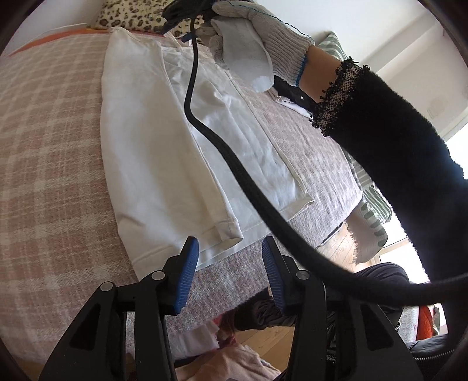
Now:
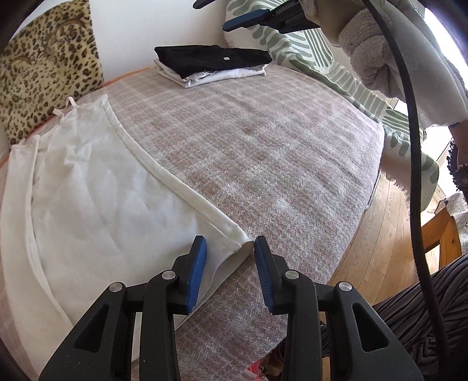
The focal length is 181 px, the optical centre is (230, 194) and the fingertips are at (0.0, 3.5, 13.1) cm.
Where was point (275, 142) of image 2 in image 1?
[316, 168]
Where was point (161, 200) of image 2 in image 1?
[281, 165]
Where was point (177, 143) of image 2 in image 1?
[280, 138]
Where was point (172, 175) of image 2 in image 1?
[282, 155]
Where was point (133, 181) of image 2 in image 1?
[267, 145]
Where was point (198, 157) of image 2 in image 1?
[290, 153]
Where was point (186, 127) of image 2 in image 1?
[282, 132]
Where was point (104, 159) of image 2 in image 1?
[243, 117]
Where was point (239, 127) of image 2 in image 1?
[303, 150]
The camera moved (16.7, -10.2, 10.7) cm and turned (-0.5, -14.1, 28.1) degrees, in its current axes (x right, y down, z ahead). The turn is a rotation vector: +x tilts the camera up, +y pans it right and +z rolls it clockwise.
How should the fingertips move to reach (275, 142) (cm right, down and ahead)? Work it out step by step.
In image 1: (316, 168)
Lens distortion: too large to triangulate
Depth by eye ~ 20.4 cm
Right of the camera ~ 5.3 cm
Down from the camera ~ -6.1 cm
Offset = (right, down, depth) - fingertips = (5.3, -6.1, 20.4) - (0.0, 3.5, 13.1) = (5.3, -9.6, 7.3) cm
Between the fingers? no
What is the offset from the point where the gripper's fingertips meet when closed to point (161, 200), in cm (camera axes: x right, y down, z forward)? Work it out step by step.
In image 1: (281, 165)
Lens distortion: small
With the camera's turn undone = (281, 165) rotated by (0.5, 14.1, -28.1) degrees = (309, 127)
Shift in x = 309 - 161 = 148 px
Pixels from centre = 309 - 230 = 79 px
Depth = (focal length * move right - pixels from centre * move ahead) / shift = (181 * 16.7 - 79 * 10.7) / 148 = (3022.7 - 845.3) / 148 = 2177.4 / 148 = 14.7 cm
Right of the camera ~ -5.9 cm
Down from the camera ~ 0.6 cm
Offset = (right, down, depth) - fingertips = (-5.9, 0.6, 14.7) - (0.0, 3.5, 13.1) = (-5.9, -2.9, 1.6) cm
Between the fingers? no
